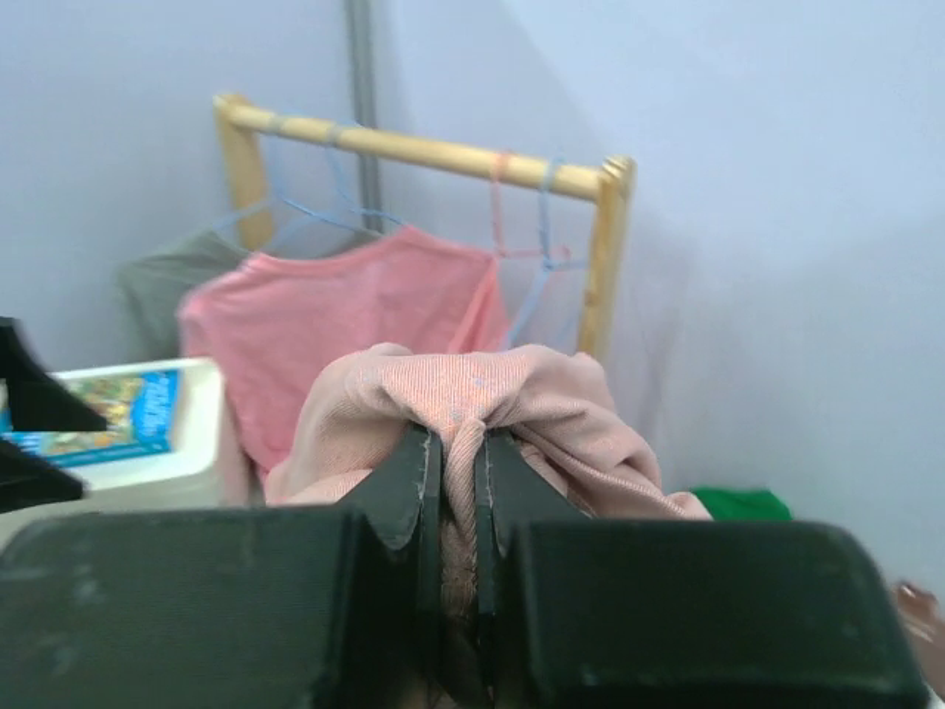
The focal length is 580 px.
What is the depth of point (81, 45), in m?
0.663
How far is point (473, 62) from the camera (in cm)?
79.9
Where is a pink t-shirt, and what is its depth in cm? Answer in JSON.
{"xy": [276, 318], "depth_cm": 72.6}
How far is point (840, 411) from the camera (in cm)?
65.2
